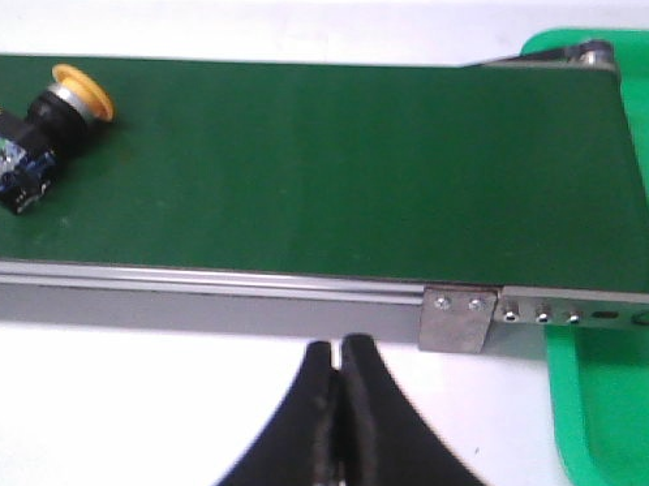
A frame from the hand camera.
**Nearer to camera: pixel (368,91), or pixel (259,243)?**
pixel (259,243)

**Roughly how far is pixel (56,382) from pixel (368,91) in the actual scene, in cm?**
23.5

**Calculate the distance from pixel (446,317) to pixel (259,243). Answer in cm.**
9.8

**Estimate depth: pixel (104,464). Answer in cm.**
33.1

